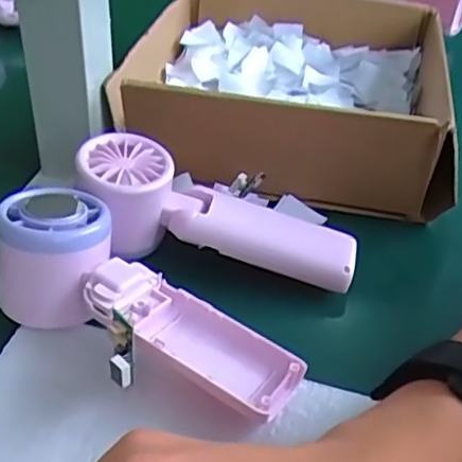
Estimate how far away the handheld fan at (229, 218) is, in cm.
37.9
